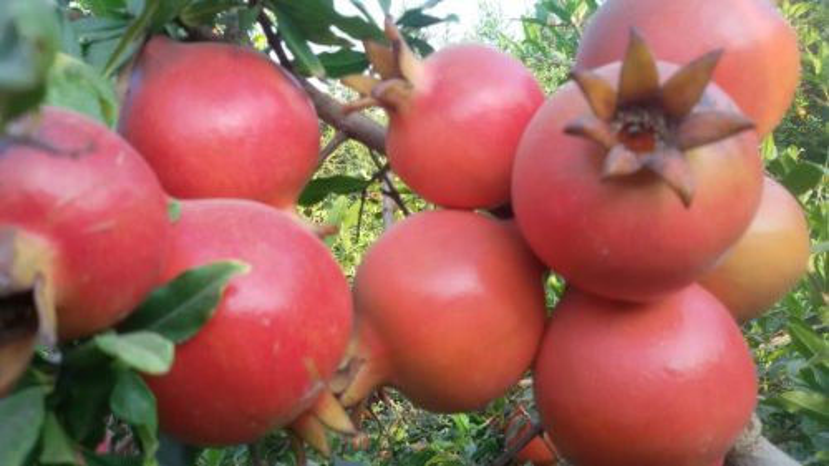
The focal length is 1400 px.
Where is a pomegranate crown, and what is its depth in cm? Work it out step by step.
Pixel: (654, 116)
Endpoints: (589, 105), (753, 126)
Size in the image = sqrt((753 - 589)**2 + (126 - 105)**2) = 165 px
Actual size ~ 5.6 cm
Distance = focal length * actual size / size in the image = 1400 * 5.6 / 165 = 47.5 cm
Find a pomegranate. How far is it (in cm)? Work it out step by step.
Pixel: (635, 178)
Endpoints: (539, 254), (728, 101)
Size in the image = sqrt((728 - 539)**2 + (254 - 101)**2) = 243 px
Actual size ~ 8.5 cm
Distance = focal length * actual size / size in the image = 1400 * 8.5 / 243 = 49.0 cm
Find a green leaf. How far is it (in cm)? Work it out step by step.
Pixel: (184, 300)
Endpoints: (121, 329), (246, 264)
Size in the image = sqrt((246 - 121)**2 + (329 - 264)**2) = 141 px
Actual size ~ 4.6 cm
Distance = focal length * actual size / size in the image = 1400 * 4.6 / 141 = 45.7 cm
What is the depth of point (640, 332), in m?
0.54
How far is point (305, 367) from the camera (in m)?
0.48
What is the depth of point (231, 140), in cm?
55.1
